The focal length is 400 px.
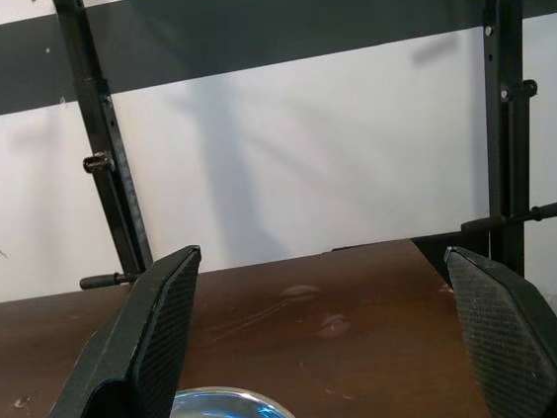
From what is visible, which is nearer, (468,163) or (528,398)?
(528,398)

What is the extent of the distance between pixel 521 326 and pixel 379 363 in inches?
11.84

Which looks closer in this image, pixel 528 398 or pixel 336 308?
pixel 528 398

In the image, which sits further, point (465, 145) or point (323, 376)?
point (465, 145)

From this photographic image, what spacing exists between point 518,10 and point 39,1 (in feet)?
3.267

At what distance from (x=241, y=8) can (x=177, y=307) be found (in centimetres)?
91.8

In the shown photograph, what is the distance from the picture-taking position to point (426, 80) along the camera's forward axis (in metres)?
0.908

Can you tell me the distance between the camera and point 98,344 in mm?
73

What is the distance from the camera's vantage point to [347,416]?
301 mm

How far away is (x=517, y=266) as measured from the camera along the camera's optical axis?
33.32 inches

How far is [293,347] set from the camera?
1.290ft

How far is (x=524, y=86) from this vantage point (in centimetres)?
73.0

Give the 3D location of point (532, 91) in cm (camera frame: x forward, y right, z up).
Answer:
(73.4, 47.2, 21.8)

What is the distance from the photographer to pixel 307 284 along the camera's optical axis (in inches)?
20.20

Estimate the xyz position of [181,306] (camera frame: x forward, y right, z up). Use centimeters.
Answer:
(9.2, -2.2, -2.3)

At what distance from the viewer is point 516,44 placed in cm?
73.0

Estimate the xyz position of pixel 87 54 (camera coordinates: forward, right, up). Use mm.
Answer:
(777, -373, 301)

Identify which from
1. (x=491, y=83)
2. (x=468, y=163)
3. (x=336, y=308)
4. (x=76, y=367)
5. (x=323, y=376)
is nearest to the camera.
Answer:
(x=76, y=367)

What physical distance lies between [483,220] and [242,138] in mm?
567

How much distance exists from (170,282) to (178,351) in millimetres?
16

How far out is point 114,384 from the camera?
0.066 metres

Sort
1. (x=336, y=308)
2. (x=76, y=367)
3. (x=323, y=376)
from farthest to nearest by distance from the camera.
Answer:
(x=336, y=308) > (x=323, y=376) > (x=76, y=367)

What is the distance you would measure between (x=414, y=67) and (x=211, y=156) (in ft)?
1.695
